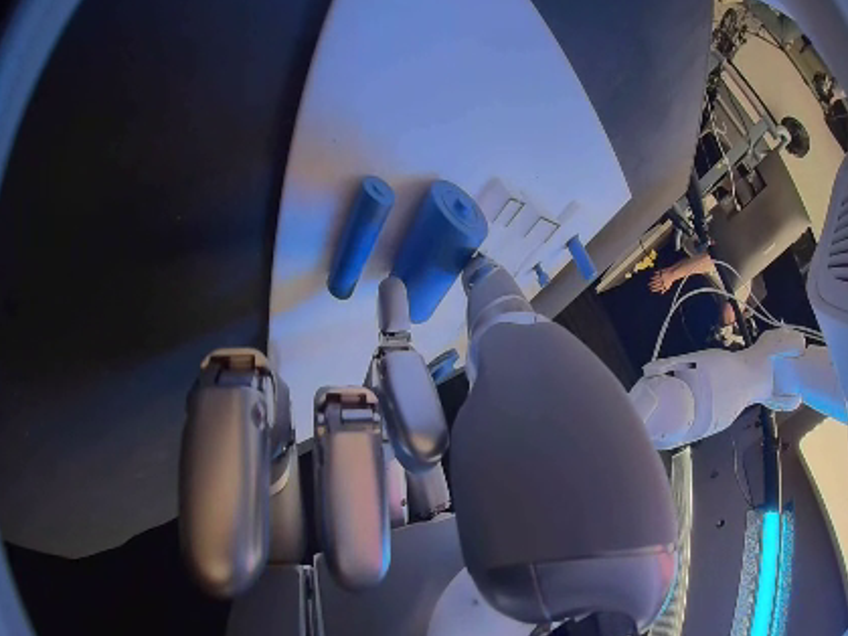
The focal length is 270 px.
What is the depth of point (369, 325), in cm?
19.1
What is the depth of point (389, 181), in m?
0.104
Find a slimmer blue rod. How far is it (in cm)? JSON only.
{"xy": [361, 237], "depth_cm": 10.1}
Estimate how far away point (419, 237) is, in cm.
12.4
